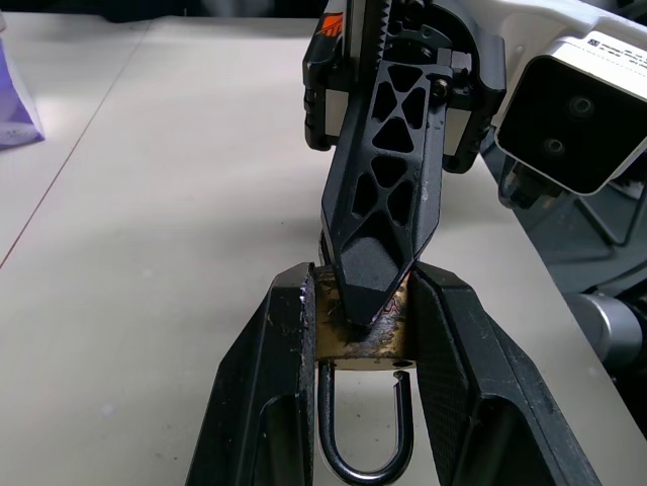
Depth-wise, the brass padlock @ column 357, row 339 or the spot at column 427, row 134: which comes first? the brass padlock @ column 357, row 339
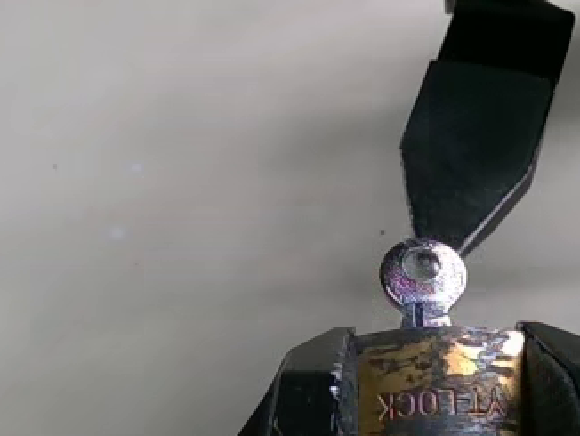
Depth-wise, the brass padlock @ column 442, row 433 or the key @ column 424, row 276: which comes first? the brass padlock
